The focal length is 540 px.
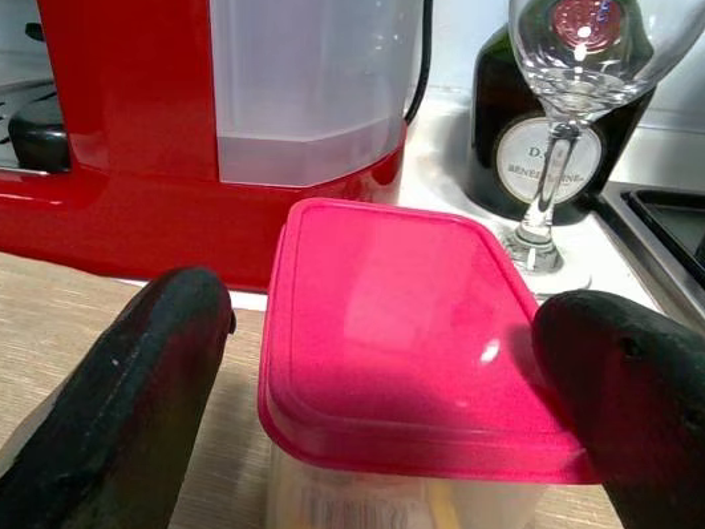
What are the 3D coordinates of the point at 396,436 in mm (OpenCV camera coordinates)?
(7, 28, 88)

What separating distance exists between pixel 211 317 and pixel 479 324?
0.186ft

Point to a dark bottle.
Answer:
(543, 109)

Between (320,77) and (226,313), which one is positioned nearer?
(226,313)

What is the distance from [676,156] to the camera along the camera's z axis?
1.279ft

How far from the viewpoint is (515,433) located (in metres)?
0.091

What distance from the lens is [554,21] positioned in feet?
0.742

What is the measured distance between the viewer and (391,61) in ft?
0.731

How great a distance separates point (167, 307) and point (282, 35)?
13.4cm

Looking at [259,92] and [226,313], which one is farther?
[259,92]

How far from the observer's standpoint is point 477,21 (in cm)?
36.7

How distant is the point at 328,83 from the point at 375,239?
8.4cm

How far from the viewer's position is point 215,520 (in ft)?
0.448

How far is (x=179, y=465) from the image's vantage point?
3.16 inches

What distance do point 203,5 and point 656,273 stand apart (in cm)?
24.0

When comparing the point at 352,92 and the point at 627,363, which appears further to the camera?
the point at 352,92

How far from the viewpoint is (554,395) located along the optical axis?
0.099m

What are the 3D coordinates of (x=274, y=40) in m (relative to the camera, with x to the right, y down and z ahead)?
(-0.027, -0.077, 0.184)
